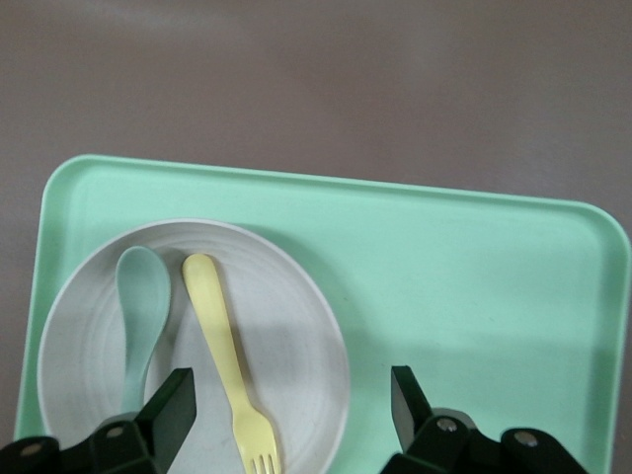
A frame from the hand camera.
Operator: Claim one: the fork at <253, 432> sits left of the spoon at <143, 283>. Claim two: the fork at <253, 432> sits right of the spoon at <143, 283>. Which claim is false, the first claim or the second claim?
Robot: the first claim
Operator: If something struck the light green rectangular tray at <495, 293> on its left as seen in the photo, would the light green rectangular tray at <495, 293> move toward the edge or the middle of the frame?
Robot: the edge
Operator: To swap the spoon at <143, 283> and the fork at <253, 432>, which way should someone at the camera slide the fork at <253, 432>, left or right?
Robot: left
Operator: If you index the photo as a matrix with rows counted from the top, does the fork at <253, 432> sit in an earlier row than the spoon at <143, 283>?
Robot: no
